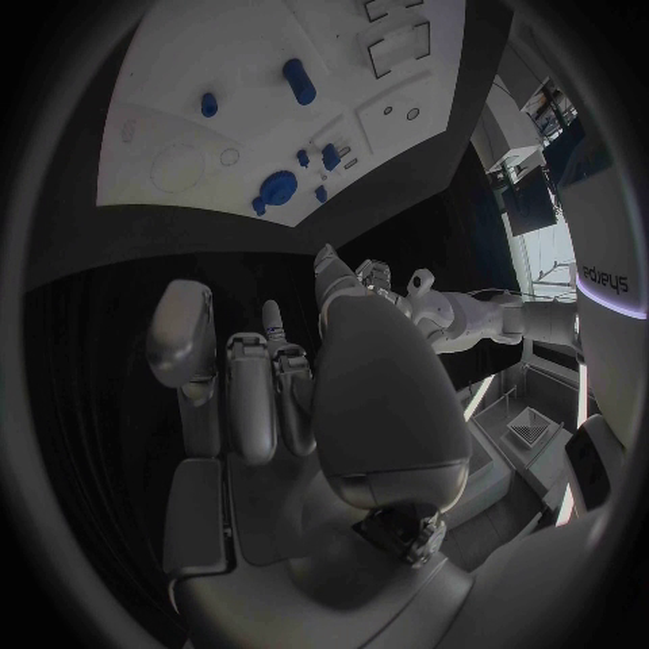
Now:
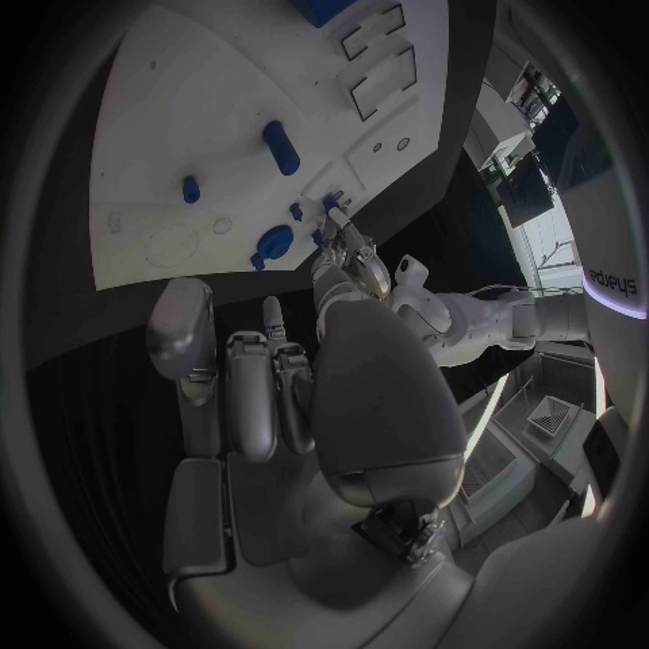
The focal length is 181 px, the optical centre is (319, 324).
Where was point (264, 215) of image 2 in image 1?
[271, 155]
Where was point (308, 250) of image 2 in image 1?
[311, 207]
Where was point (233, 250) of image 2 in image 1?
[236, 188]
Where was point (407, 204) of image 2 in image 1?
[412, 183]
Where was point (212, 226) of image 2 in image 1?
[220, 155]
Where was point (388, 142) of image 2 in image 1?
[399, 108]
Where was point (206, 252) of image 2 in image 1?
[210, 183]
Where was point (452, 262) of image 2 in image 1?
[450, 256]
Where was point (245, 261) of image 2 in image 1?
[246, 203]
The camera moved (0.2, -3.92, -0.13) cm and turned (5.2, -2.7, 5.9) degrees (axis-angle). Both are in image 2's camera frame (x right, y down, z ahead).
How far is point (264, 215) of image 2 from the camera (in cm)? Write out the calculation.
In image 1: (271, 155)
Lens distortion: too large to triangulate
Depth ≈ 21.9 cm
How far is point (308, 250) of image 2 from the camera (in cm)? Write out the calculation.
In image 1: (311, 207)
Lens distortion: too large to triangulate
Depth ≈ 39.7 cm
